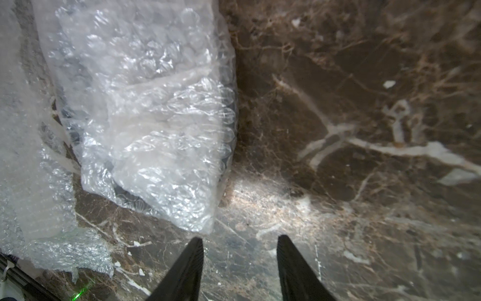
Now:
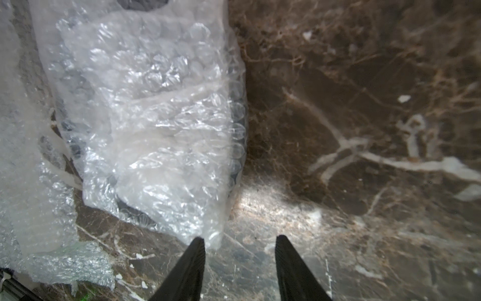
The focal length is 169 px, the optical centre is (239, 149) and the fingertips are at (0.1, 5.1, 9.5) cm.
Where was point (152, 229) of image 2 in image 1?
[147, 214]
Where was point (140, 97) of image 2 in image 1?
[134, 83]
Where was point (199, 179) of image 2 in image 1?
[192, 164]
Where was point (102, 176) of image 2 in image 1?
[99, 162]
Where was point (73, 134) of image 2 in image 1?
[72, 121]
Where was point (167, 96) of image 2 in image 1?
[160, 82]
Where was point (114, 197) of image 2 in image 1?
[111, 182]
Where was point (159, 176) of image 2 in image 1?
[153, 160]
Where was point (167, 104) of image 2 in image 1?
[161, 89]
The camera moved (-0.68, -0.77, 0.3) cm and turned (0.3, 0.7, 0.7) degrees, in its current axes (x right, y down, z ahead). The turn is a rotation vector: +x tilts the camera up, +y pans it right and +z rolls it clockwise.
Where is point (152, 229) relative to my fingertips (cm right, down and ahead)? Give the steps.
Match in image 1: (147, 214)
Lens distortion: small
With the camera's turn undone = (147, 214) rotated by (-0.3, -0.7, -0.7) degrees = (145, 217)
Disparity in y = 217 - 229 = -12 px
Pixels from centre = 217 - 149 = 68 px
Depth = (focal length × move down - pixels from centre × move ahead) / disparity = (169 × (-0.77) - 68 × 0.3) / (-12) = (-130.13 - 20.4) / (-12) = -150.53 / (-12) = 12.5 cm
Right of the camera ≈ -6.4 cm
Down from the camera ≈ 5.5 cm
Offset = (right, down, depth) - fingertips = (-6.4, 5.5, 12.5) - (0.1, 5.1, 9.5) = (-6.5, 0.4, 3.0) cm
Between the fingers? no
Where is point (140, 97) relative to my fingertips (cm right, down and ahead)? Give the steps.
Match in image 1: (134, 83)
Lens distortion: small
With the camera's turn undone = (134, 83) rotated by (-0.3, -0.7, -0.7) degrees = (131, 85)
Disparity in y = 85 - 97 = -12 px
Pixels from centre = 85 - 149 = -64 px
Depth = (focal length × move down - pixels from centre × move ahead) / disparity = (169 × (-0.77) - (-64) × 0.3) / (-12) = (-130.13 - (-19.2)) / (-12) = -110.93 / (-12) = 9.2 cm
Right of the camera ≈ -5.4 cm
Down from the camera ≈ -2.6 cm
Offset = (right, down, depth) - fingertips = (-5.4, -2.6, 9.2) - (0.1, 5.1, 9.5) = (-5.5, -7.7, -0.3) cm
Between the fingers? no
